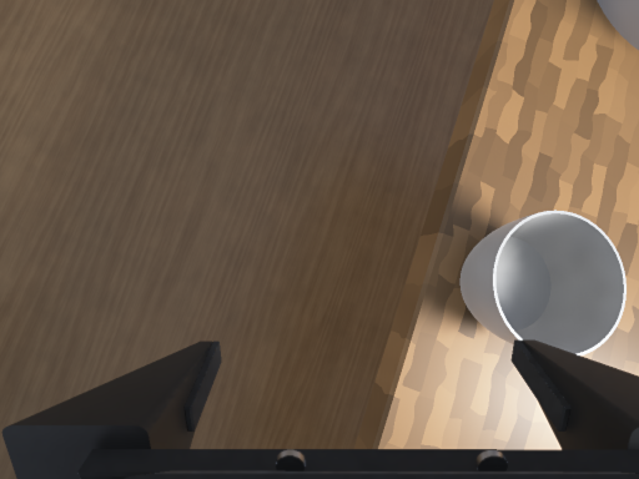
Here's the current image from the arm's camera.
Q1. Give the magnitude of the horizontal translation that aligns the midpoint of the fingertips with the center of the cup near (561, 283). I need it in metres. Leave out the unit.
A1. 0.099

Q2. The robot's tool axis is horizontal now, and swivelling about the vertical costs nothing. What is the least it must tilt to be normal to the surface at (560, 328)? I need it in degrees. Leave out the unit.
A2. 10

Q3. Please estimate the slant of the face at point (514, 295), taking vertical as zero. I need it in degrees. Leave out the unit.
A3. 90

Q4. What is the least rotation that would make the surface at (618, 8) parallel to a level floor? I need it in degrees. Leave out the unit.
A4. 87

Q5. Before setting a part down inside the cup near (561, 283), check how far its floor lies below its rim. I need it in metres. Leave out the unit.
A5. 0.039

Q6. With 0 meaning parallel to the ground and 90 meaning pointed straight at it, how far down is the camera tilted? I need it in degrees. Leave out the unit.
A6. 79

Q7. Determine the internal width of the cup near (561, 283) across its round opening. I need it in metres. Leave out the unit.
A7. 0.060

